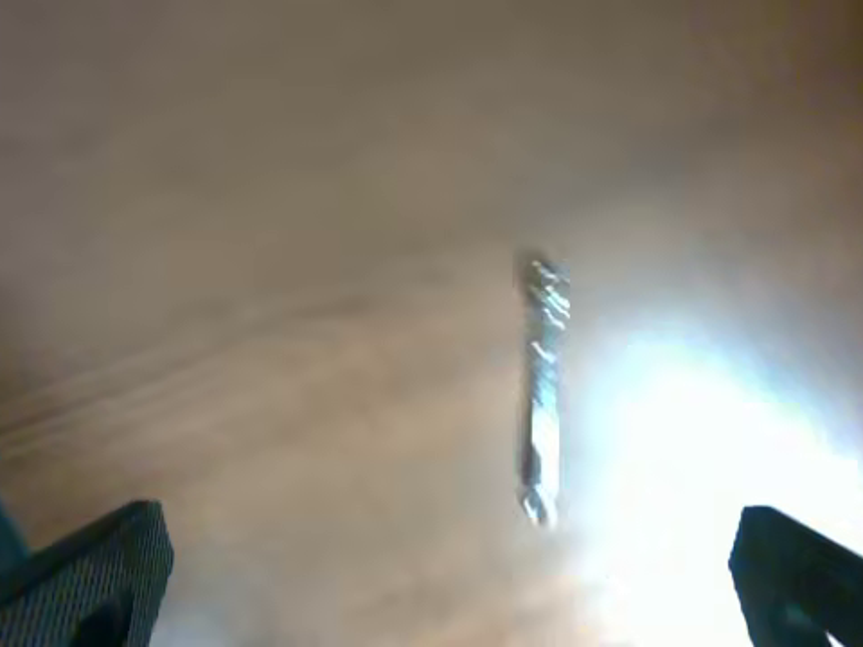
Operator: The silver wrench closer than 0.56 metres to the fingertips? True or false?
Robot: True.
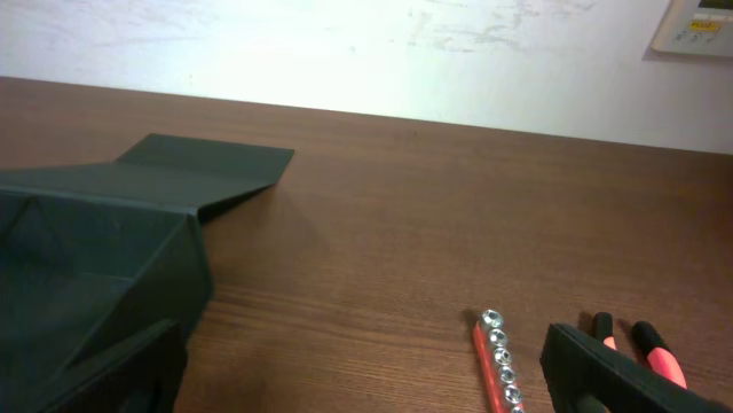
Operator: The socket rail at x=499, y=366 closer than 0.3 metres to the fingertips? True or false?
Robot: True.
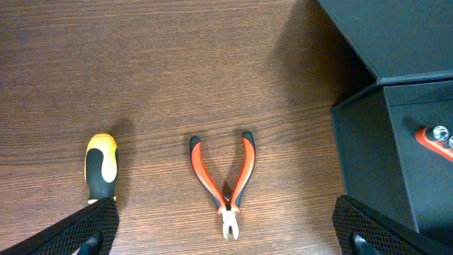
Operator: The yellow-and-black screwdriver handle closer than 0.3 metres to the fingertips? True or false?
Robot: True.
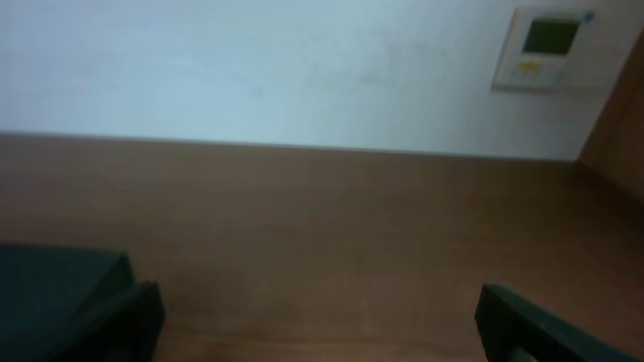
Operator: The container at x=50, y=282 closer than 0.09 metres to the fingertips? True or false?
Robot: False.
